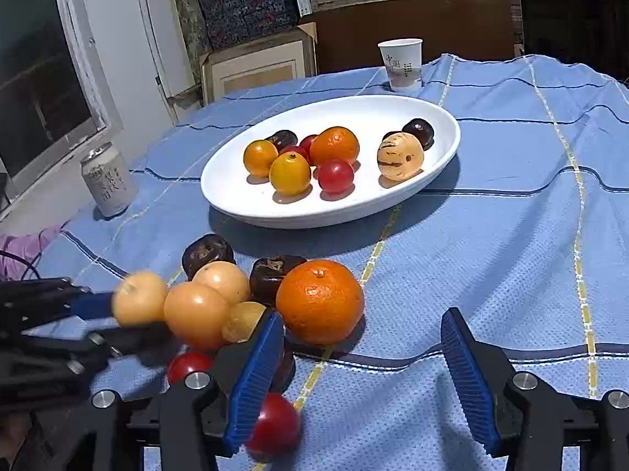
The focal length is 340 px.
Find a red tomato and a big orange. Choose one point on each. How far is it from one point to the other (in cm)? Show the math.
Red tomato: at (335, 175), depth ≈ 27.3 cm
Big orange: at (320, 300), depth ≈ 16.3 cm
Difference across the image ≈ 7.8 cm
Depth difference = 27.3 - 16.3 = 11.0 cm
Distance = sqrt(difference across the image^2 + depth difference^2) = sqrt(7.8^2 + 11.0^2) = 13.5 cm
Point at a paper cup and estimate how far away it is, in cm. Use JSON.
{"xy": [402, 54], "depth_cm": 47.9}
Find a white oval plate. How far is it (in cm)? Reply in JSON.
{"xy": [372, 116], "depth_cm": 39.7}
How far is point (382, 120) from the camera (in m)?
0.389
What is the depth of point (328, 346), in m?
0.183
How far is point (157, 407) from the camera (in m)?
0.067
